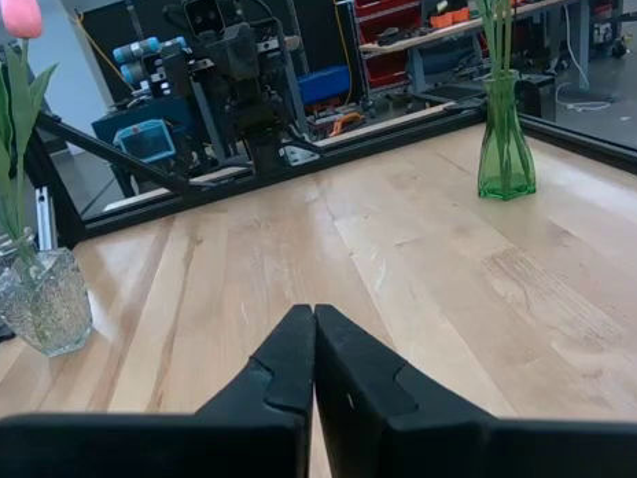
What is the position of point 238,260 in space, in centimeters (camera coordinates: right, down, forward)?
(-9.7, 2.5, 52.4)

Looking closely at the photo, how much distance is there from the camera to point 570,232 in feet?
1.370

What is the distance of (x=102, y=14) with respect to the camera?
173.52 inches

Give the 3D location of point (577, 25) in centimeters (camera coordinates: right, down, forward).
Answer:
(199.7, -166.0, 367.1)

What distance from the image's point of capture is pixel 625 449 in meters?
0.038

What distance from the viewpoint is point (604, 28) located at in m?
4.216

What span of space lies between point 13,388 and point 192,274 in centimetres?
21.5

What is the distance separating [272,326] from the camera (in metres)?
0.393

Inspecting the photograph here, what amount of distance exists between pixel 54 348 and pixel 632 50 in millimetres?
5265

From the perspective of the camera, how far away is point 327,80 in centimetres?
472.0

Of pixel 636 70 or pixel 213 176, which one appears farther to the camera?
pixel 636 70

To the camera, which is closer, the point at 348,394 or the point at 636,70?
the point at 348,394

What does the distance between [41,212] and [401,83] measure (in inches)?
160.74

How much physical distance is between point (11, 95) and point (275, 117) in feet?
1.269

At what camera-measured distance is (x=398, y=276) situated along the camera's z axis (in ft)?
1.369

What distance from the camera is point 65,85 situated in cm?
433.1

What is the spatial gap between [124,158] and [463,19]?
11.365 ft

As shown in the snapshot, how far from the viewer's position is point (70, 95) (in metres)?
4.364

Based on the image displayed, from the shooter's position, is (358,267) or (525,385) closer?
(525,385)

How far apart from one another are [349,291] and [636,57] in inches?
193.89

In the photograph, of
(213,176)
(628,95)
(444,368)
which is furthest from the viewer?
(628,95)

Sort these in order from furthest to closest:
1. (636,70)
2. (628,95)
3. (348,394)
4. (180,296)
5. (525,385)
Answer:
(636,70) → (628,95) → (180,296) → (525,385) → (348,394)

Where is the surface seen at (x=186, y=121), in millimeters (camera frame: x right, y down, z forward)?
(-850, -750, 2777)
